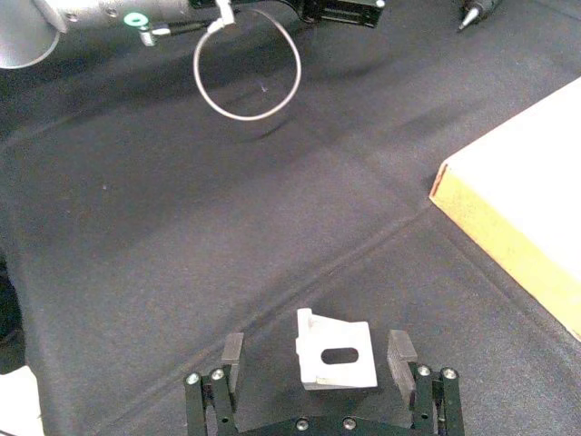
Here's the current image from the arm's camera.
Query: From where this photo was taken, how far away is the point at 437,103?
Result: 31.0 cm.
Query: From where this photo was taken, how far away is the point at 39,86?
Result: 35.0 cm.
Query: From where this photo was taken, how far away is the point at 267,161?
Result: 28.6 cm.
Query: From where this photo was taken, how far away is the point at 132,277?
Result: 24.1 cm.
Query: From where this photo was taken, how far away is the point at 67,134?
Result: 31.5 cm.
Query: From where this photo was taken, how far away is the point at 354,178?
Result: 27.2 cm.
